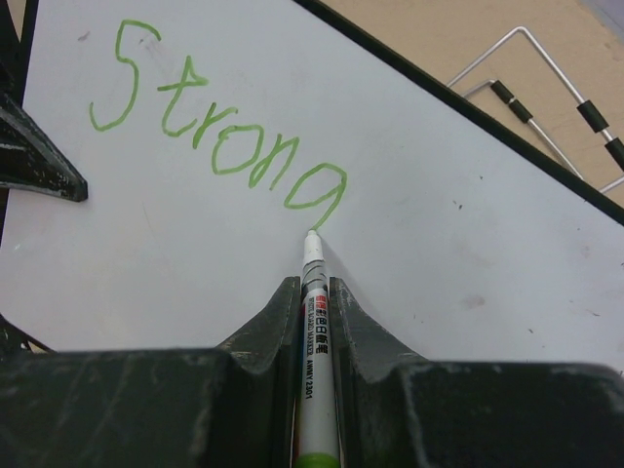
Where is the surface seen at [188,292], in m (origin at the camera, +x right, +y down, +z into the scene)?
(-0.070, 0.028, 0.206)

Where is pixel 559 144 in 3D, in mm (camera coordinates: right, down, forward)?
(255, -102, 404)

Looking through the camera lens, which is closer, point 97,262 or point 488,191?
point 488,191

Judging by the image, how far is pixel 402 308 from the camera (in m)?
0.175

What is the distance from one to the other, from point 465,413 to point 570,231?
139 mm

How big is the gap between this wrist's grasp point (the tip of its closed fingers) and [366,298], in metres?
0.038

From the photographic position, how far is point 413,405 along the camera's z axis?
3.3 centimetres

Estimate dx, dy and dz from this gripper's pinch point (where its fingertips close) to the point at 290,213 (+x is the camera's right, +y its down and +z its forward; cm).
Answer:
(-1.2, -3.0, 2.5)

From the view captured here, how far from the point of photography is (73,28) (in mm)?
170

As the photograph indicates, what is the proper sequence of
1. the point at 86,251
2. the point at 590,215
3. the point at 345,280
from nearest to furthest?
the point at 590,215
the point at 345,280
the point at 86,251

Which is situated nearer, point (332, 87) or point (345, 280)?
point (332, 87)

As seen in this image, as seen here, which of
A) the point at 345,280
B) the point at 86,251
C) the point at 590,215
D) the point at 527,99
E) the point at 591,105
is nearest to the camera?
the point at 590,215

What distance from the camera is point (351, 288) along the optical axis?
0.179 meters

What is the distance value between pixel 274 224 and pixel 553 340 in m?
0.130

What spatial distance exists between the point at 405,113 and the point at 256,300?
11.3 cm

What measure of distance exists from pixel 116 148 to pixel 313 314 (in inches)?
5.54

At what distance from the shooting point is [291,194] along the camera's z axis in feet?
0.559

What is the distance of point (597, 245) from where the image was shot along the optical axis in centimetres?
14.0

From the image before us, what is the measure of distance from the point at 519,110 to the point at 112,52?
0.392 meters

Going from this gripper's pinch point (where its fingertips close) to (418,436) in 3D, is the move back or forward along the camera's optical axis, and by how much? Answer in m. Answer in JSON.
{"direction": "back", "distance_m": 0.117}

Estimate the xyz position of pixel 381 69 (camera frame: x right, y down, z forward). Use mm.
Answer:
(23, -63, 140)

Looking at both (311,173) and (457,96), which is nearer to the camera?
(457,96)

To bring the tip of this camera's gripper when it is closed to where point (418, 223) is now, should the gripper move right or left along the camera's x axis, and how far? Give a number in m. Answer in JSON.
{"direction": "right", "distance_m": 0.042}

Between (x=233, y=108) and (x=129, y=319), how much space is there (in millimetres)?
144

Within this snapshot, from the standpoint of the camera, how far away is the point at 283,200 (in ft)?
0.566

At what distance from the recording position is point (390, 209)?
0.160 m

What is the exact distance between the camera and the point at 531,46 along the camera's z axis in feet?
1.442
